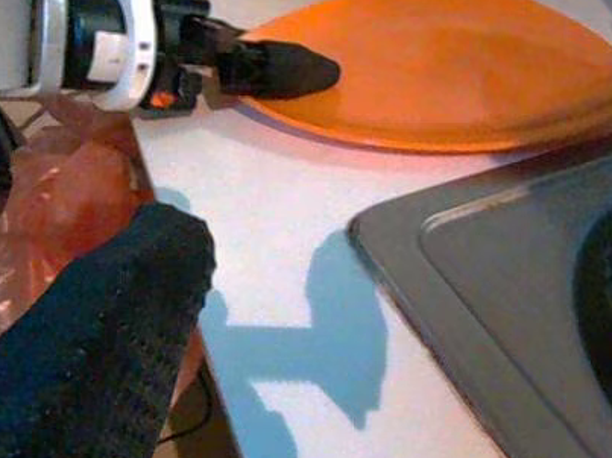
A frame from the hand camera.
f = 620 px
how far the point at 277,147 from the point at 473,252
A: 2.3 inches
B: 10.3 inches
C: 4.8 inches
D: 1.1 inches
C
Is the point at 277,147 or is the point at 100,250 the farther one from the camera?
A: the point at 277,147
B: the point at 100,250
A
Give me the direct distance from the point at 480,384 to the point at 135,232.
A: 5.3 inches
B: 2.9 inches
A
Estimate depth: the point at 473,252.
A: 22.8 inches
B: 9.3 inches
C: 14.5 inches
B
